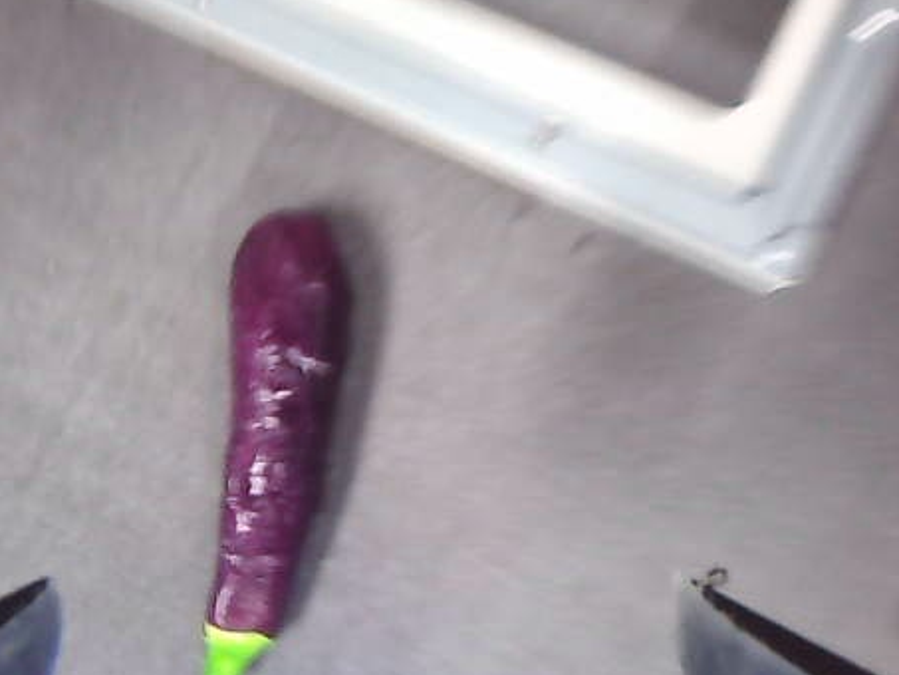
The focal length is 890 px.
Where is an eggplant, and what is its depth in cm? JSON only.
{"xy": [290, 288], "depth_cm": 29.6}
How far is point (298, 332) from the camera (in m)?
0.295
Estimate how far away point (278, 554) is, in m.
0.303
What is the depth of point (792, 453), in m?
0.307
